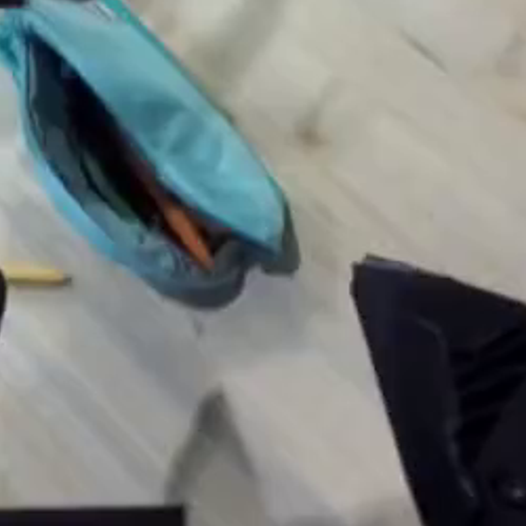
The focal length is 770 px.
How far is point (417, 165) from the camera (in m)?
0.438
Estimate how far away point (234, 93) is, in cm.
47.3
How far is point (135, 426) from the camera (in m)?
0.433
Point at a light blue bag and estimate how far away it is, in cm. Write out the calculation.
Position in the image: (87, 59)
Edges: (64, 215), (202, 95)
Apparent size = √((202 - 64)² + (215 - 95)²) = 183 px
Actual size ≈ 9.7 cm
Depth = focal length · actual size / apparent size = 770 · 9.7 / 183 = 40.8 cm
